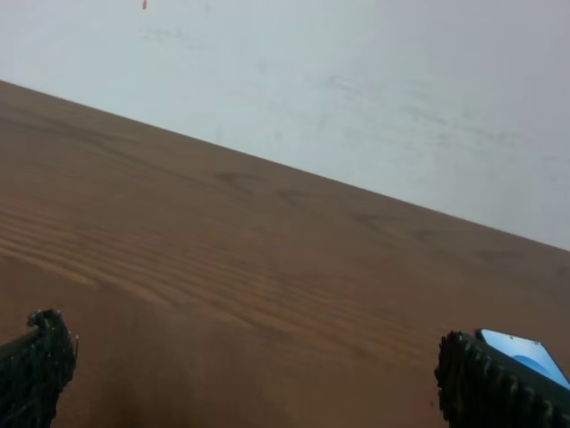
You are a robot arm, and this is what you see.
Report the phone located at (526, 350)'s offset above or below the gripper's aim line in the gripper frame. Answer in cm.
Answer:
Down by 21.8 centimeters
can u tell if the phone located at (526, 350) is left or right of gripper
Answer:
Right
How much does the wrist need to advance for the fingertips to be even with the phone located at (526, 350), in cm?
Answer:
21.4 centimeters
